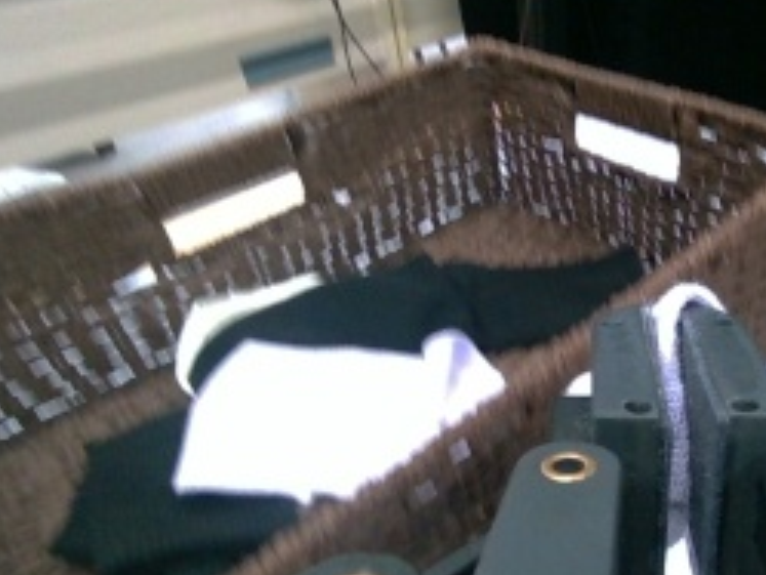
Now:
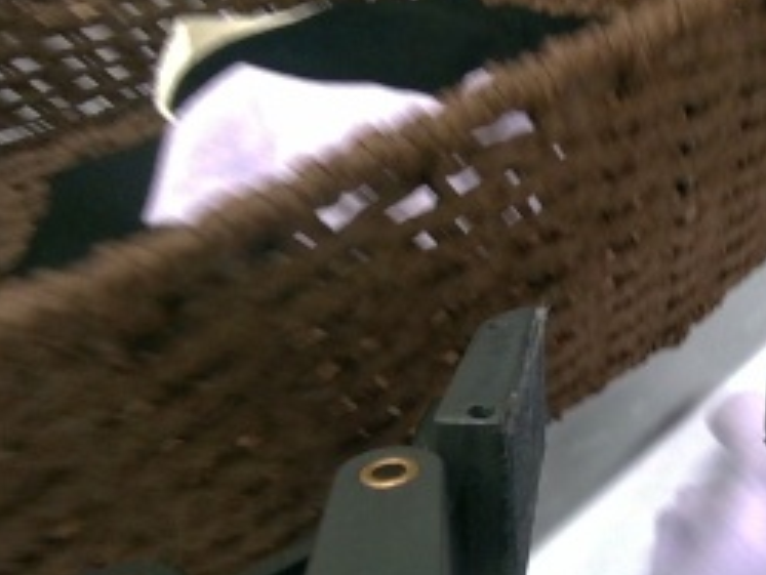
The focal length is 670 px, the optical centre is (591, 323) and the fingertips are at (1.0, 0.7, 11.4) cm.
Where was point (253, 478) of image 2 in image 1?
out of view
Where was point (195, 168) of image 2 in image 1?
[214, 433]
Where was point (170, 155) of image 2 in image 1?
[192, 426]
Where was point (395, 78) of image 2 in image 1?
[372, 340]
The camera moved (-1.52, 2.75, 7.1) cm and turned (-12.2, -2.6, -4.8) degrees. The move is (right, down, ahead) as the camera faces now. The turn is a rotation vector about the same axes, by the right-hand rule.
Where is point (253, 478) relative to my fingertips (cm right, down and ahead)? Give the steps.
In image 1: out of view, so can't triangulate
Estimated depth ~ 12.7 cm
Right of the camera = (x - centre x) * depth / focal length = (253 - 591) * 12.7 / 670 = -6.4 cm
Down from the camera = (y - centre y) * depth / focal length = (478 - 323) * 12.7 / 670 = 2.9 cm
From the fingertips = (right, down, depth) - fingertips = (-6.4, 2.9, 12.7) - (1.0, 0.7, 11.4) = (-7.4, 2.2, 1.3) cm
Would the fingertips close on that exact spot? no
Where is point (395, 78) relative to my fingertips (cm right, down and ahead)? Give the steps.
In image 1: (372, 340)
Lens distortion: small
Without the rotation = (372, 340) rotated by (12.2, 2.6, 4.8) degrees = (407, 179)
Shift in y = 179 - 78 = 101 px
Pixels from centre = 179 - 323 = -144 px
Depth = (focal length * move down - pixels from centre * move ahead) / shift = (670 * 2.75 - (-144) * 7.1) / 101 = (1842.5 - (-1022.4)) / 101 = 2864.9 / 101 = 28.4 cm
Right of the camera = (x - centre x) * depth / focal length = (395 - 591) * 28.4 / 670 = -8.3 cm
Down from the camera = (y - centre y) * depth / focal length = (78 - 323) * 28.4 / 670 = -10.4 cm
From the fingertips = (right, down, depth) - fingertips = (-8.3, -10.4, 28.4) - (1.0, 0.7, 11.4) = (-9.3, -11.1, 17.0) cm
Would the fingertips close on that exact spot? no
